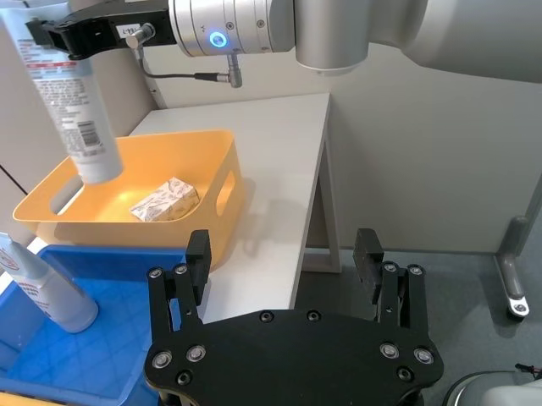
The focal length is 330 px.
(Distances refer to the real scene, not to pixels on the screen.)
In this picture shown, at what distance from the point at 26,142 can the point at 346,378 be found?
0.756 metres

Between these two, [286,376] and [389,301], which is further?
[389,301]

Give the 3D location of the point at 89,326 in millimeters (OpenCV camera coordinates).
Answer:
(-244, 165, 444)

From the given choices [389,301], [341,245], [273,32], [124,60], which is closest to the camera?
[389,301]

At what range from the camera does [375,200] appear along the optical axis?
99.5 centimetres

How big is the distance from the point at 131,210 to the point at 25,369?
23.9 cm

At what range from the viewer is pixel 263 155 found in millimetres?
674

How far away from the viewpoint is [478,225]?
3.230 feet

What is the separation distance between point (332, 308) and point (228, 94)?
2.480ft

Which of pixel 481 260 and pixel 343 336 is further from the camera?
pixel 481 260

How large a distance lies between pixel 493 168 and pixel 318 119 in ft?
1.610

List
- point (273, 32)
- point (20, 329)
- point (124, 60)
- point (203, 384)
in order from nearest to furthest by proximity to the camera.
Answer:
1. point (203, 384)
2. point (273, 32)
3. point (20, 329)
4. point (124, 60)

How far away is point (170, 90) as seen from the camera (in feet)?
2.884

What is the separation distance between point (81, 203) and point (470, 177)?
90.5cm

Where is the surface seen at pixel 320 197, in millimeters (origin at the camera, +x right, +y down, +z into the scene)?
(149, -18, 994)

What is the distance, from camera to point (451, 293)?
1.095m

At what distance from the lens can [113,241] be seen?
16.89 inches

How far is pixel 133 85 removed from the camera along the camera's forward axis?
0.847 metres

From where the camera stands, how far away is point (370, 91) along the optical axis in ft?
2.555

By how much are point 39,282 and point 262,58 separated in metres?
0.637

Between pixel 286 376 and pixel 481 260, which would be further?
pixel 481 260

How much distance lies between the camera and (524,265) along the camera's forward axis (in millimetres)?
1131

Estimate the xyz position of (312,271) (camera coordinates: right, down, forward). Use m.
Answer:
(0.157, 0.251, 1.235)
